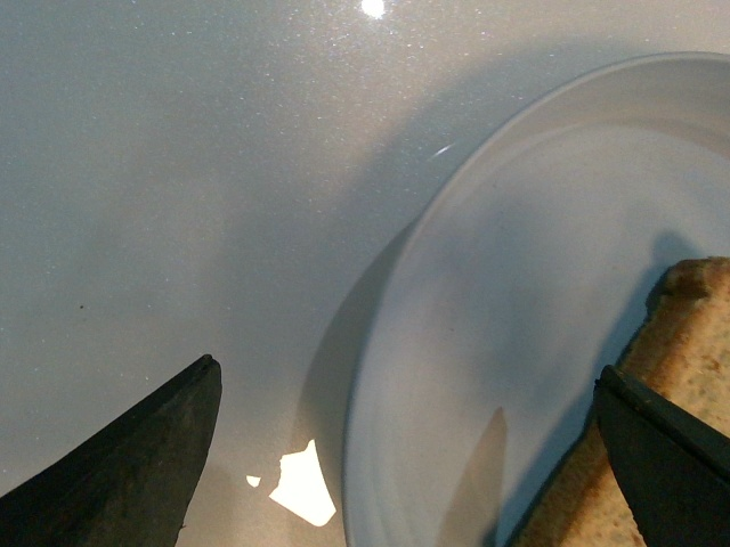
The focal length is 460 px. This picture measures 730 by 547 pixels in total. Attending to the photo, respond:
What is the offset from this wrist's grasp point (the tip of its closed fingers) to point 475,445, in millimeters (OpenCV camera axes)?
(23, 26, 29)

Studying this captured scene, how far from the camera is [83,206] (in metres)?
0.11

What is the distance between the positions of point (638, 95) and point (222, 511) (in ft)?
0.53

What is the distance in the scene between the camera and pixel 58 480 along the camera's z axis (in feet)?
0.21

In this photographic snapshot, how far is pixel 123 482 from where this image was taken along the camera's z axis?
67 millimetres

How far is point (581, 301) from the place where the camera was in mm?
137

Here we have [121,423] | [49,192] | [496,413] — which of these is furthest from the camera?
[496,413]

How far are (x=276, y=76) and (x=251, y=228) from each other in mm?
41

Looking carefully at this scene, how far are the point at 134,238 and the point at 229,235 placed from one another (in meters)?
0.02

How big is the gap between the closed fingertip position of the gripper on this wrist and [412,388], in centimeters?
2.5

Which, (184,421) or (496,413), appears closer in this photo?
(184,421)

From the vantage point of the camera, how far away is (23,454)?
0.11 m

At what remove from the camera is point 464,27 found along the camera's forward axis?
0.432ft

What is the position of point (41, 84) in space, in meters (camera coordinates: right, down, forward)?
(-0.079, -0.048, 0.111)

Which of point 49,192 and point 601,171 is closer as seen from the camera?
point 49,192

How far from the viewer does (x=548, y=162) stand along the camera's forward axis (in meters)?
0.13

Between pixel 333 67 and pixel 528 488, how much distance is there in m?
0.13

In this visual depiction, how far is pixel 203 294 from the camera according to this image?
0.12 metres

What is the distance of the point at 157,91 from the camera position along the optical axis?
0.12 metres

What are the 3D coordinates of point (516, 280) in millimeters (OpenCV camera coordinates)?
(44, 0, 131)

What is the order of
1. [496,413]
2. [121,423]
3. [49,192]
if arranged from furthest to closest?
[496,413], [49,192], [121,423]

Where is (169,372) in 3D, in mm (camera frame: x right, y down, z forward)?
(-51, 24, 118)

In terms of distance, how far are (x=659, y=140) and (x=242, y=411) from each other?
0.482ft

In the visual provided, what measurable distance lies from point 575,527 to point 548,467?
0.68 inches

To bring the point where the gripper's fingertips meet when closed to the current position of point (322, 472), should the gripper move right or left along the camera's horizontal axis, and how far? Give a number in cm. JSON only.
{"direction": "left", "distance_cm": 2.1}

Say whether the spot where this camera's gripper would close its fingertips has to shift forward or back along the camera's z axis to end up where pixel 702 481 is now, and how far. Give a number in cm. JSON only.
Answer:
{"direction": "back", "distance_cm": 2.9}

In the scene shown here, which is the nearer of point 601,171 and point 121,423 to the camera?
point 121,423
